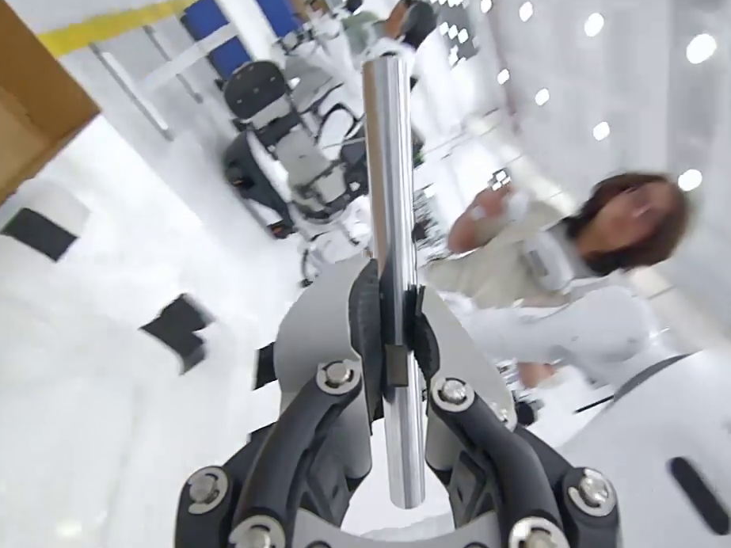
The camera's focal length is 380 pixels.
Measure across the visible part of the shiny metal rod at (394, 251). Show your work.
Actual size ≈ 15.0 cm
Endpoints: (385, 56), (408, 507)
Size in the image = √((408 − 385)² + (507 − 56)²) = 452 px
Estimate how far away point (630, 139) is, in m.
4.336
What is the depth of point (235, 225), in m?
2.213
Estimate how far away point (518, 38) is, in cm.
525.1
